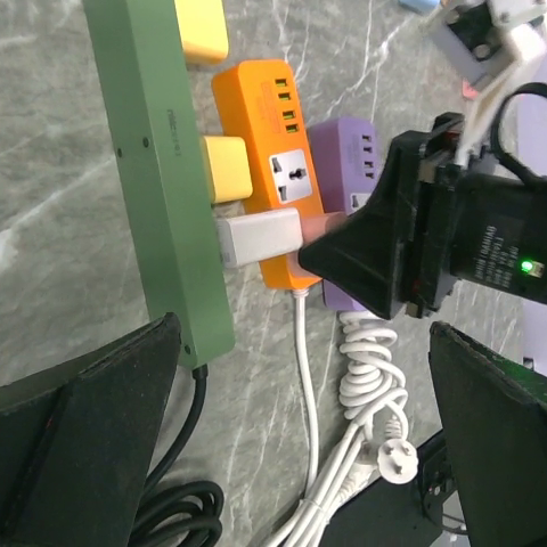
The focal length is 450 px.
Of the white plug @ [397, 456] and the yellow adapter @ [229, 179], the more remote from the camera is the white plug.
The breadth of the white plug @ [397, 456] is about 1.3 inches.
